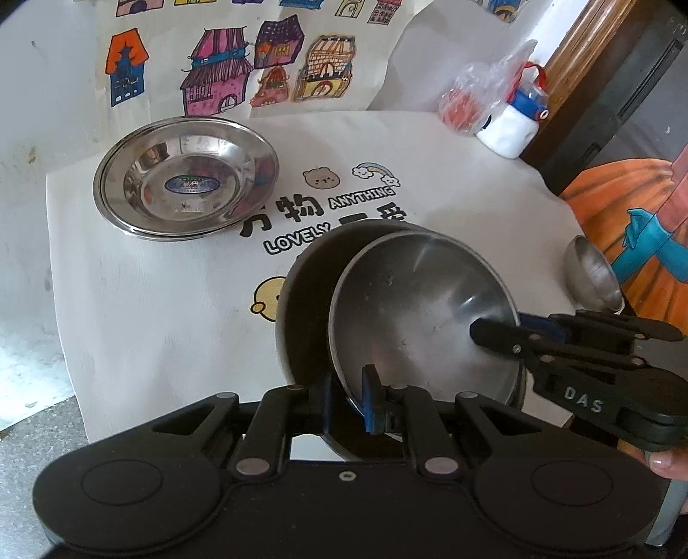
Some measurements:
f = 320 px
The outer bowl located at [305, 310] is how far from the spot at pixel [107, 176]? approx. 8.3in
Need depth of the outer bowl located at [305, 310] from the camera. approx. 6.6in
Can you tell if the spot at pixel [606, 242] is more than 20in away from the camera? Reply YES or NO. YES
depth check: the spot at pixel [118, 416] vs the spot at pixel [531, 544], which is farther the spot at pixel [118, 416]
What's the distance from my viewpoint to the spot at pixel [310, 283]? approx. 6.8in
